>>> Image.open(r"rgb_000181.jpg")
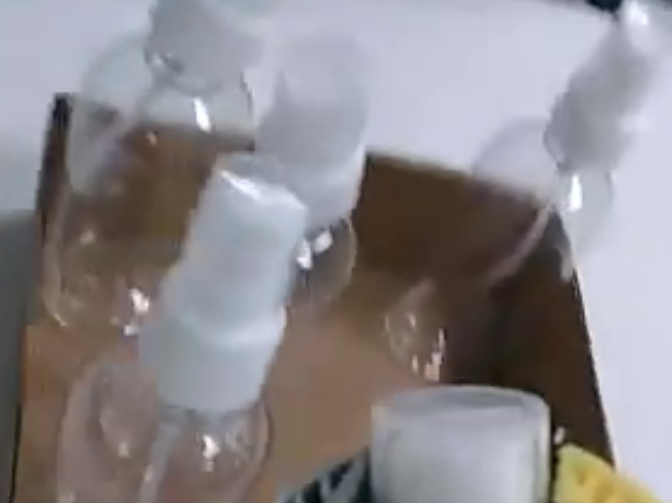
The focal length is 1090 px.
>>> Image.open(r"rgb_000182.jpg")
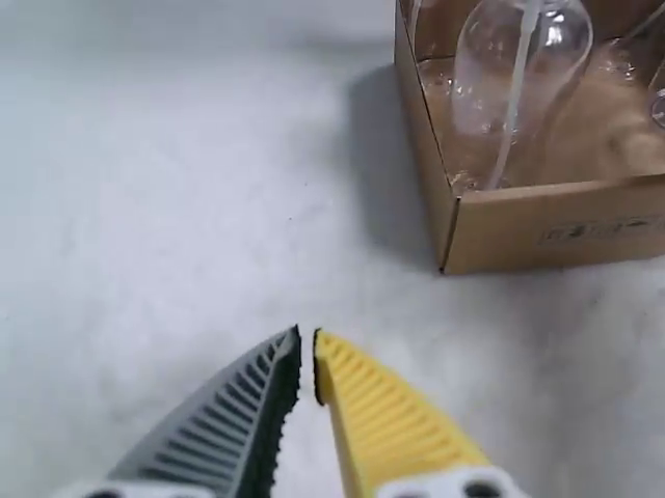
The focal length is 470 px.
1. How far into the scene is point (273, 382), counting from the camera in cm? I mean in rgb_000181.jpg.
34.7
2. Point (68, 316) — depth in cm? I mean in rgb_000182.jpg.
21.7
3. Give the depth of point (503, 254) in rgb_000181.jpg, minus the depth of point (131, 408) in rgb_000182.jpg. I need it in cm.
16.5
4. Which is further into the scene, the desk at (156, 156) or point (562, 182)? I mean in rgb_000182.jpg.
desk at (156, 156)
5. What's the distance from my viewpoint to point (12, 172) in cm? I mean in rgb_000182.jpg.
27.4
